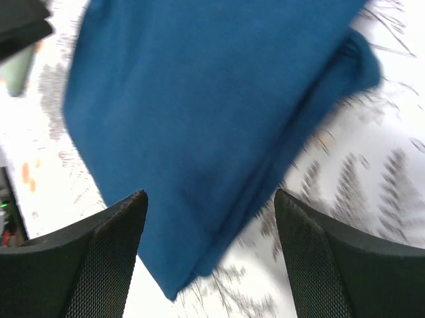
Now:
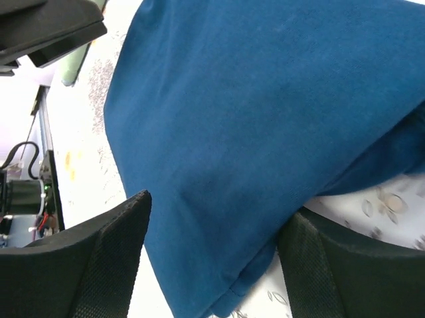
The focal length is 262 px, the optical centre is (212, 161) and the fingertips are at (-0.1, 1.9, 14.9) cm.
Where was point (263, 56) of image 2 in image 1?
[210, 31]
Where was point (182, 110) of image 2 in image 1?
[145, 95]
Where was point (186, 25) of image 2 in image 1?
[136, 16]
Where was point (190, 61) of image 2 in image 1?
[145, 48]
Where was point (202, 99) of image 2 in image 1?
[162, 80]
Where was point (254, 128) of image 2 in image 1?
[213, 96]
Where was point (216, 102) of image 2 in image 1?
[175, 80]
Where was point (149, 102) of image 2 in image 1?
[110, 94]
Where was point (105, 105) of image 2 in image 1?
[63, 106]
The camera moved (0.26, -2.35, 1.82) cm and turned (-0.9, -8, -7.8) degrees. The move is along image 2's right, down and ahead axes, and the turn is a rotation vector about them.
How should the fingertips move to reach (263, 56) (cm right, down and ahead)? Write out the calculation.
Match in image 1: (210, 31)
Lens distortion: small
With the camera's turn undone = (210, 31) rotated by (0.9, 8, 7.8) degrees = (265, 28)
Parallax in y = 28 - 56 = -28 px
Pixels from centre = 28 - 161 = -133 px
Depth = (focal length * move down - pixels from centre * move ahead) / parallax = (262 * (-2.35) - (-133) * 1.82) / (-28) = (-615.7 - (-242.06)) / (-28) = -373.64 / (-28) = 13.3 cm
Right of the camera = (x - centre x) * depth / focal length = (263 - 212) * 13.3 / 262 = 2.6 cm
Down from the camera = (y - centre y) * depth / focal length = (56 - 161) * 13.3 / 262 = -5.3 cm
From the fingertips = (right, down, depth) - fingertips = (2.6, -5.3, 13.3) - (-0.1, 1.9, 14.9) = (2.7, -7.2, -1.6) cm
Between the fingers? no
